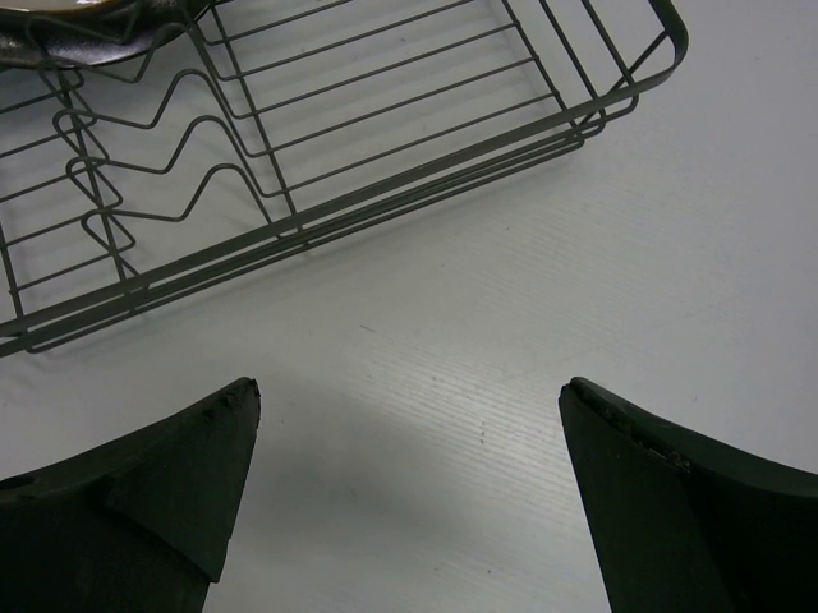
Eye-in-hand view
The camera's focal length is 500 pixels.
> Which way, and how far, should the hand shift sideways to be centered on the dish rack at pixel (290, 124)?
Approximately 0.081 m to the left.
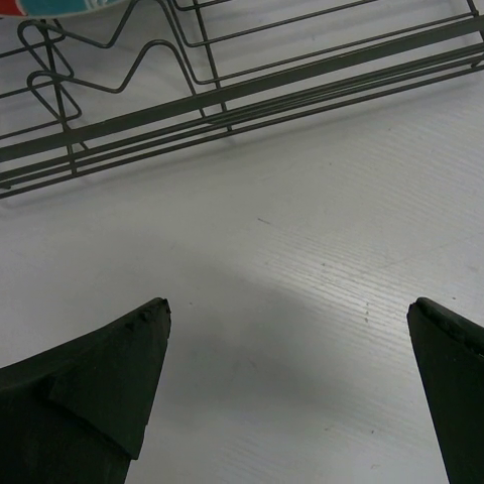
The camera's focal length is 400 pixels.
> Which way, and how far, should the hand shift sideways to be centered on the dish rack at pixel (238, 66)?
Approximately 0.037 m to the left.
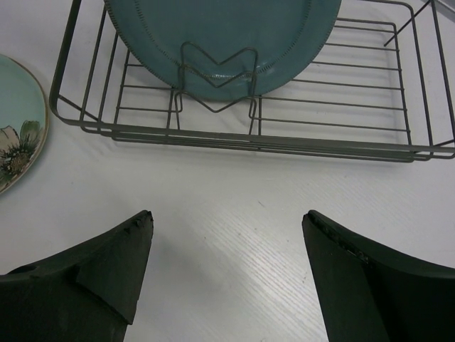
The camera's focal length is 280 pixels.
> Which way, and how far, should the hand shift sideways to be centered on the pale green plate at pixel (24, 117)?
Approximately 0.245 m to the left.
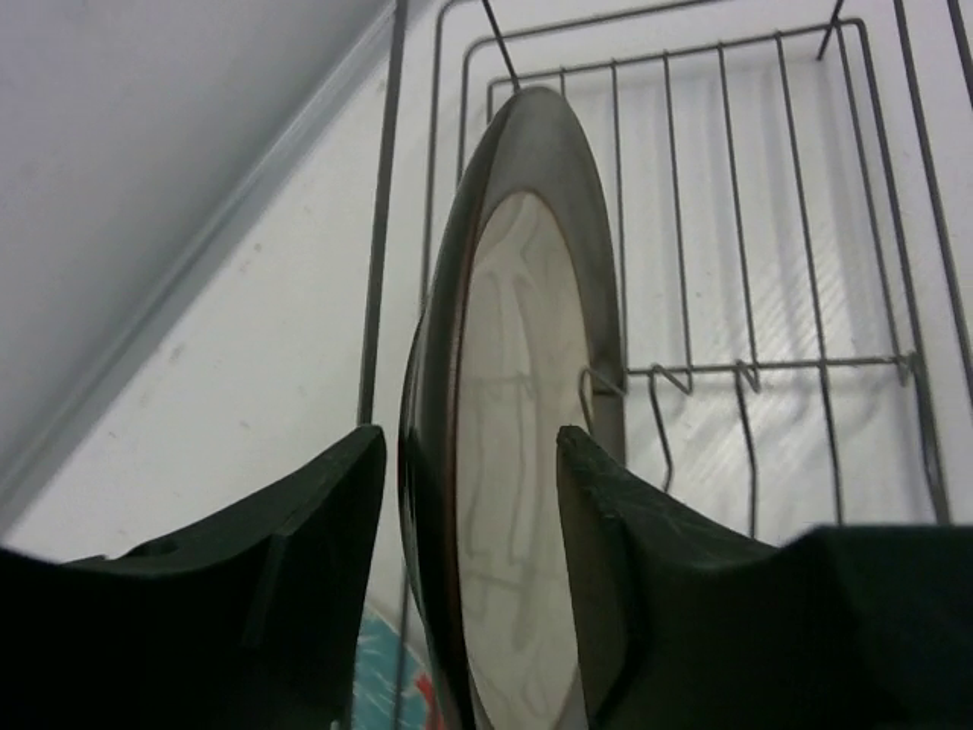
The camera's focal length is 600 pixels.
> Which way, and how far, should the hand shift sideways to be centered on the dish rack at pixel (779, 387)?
Approximately 0.149 m to the right.
